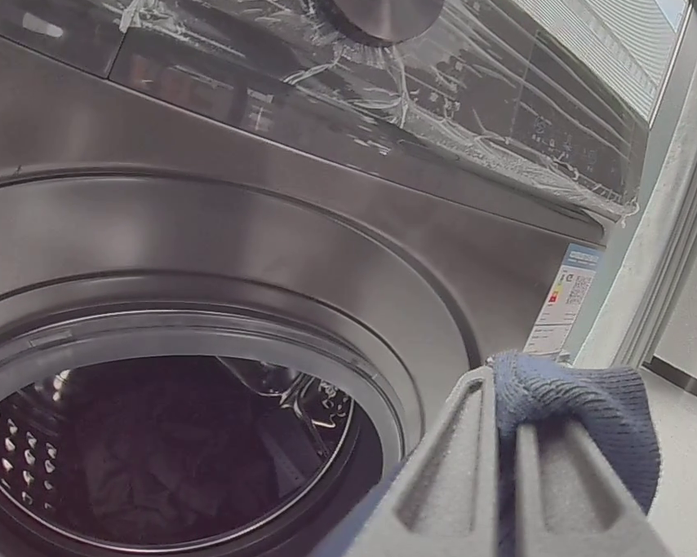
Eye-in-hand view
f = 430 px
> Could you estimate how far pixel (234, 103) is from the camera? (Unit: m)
~0.160 m
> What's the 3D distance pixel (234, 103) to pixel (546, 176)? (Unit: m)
~0.186 m
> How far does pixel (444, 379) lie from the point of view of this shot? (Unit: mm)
~309 mm
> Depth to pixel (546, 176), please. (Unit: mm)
~240 mm
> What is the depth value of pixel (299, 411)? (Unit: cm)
~61.9 cm
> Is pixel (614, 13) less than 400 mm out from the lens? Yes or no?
no
